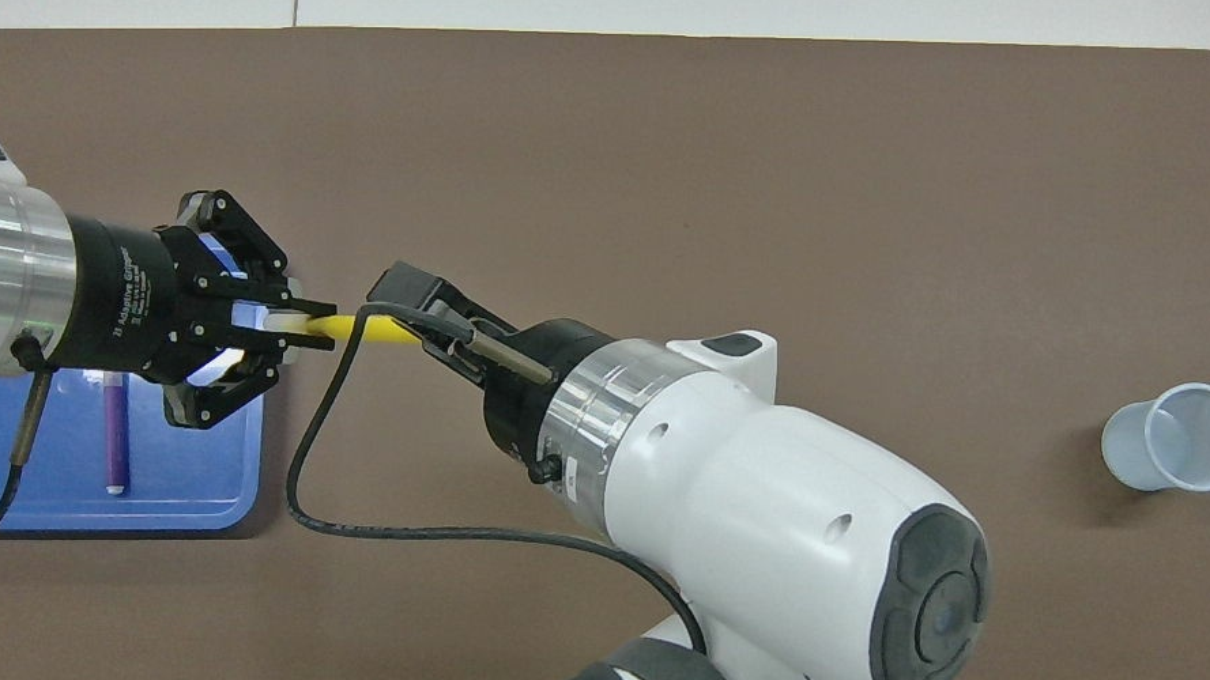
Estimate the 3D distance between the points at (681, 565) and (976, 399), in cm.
61.0
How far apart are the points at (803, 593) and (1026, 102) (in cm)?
78.2
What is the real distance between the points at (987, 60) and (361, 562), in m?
0.78
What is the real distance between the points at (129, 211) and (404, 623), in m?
0.48
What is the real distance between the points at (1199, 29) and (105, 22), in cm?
109.7
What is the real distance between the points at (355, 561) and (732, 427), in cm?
61.2
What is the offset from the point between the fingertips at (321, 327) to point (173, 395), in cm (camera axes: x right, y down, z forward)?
-4.5, 4.4, -9.2
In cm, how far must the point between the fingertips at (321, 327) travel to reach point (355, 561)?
32.6
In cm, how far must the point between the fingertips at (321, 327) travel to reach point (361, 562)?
32.6
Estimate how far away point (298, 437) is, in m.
0.86
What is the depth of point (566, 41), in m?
0.93
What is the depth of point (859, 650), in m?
0.30
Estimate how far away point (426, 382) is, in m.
0.89
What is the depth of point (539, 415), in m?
0.41
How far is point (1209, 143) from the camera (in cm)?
92.5
